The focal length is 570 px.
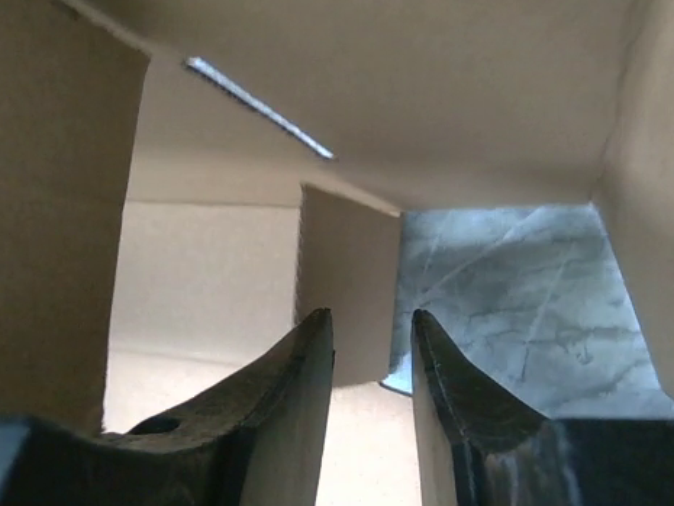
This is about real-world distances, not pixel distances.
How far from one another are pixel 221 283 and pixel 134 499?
16.8cm

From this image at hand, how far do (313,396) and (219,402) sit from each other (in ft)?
0.106

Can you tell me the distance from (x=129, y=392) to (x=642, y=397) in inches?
7.40

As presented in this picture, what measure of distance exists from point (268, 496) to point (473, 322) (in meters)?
0.123

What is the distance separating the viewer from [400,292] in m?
0.198

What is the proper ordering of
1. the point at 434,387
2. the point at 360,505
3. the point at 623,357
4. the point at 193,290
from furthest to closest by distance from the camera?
the point at 193,290
the point at 360,505
the point at 623,357
the point at 434,387

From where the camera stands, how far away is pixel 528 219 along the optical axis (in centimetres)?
18.3

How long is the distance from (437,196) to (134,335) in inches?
5.17

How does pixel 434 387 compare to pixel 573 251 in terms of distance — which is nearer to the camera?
pixel 434 387

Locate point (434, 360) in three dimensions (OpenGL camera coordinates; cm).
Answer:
(1.8, -2.0, -10.5)

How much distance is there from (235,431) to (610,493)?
5.3 centimetres

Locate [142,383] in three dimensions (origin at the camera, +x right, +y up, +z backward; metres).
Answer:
(-0.076, -0.051, -0.231)

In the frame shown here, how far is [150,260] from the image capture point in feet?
0.745

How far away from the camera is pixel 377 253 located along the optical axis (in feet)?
0.629

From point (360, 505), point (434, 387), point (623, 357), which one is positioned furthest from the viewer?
point (360, 505)

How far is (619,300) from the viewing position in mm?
171

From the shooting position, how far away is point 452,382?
93mm

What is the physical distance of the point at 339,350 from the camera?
0.178 meters

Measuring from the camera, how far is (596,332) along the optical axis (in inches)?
6.79

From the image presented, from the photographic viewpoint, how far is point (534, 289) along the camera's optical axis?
0.593 feet

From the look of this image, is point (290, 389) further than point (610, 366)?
No

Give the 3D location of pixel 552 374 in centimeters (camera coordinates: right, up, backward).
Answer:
(6.9, -3.9, -17.6)

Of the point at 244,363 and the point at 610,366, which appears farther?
the point at 244,363
